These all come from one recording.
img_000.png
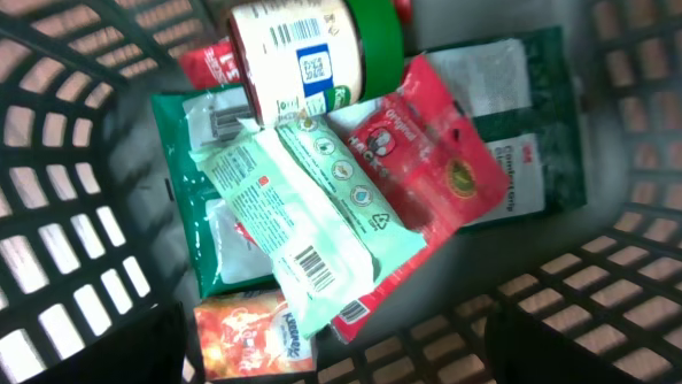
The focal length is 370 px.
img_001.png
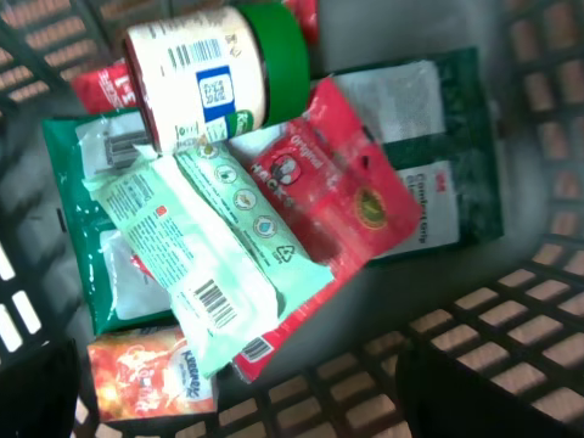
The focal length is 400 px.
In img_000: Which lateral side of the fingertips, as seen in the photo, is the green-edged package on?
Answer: Left
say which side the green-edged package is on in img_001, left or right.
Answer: Left
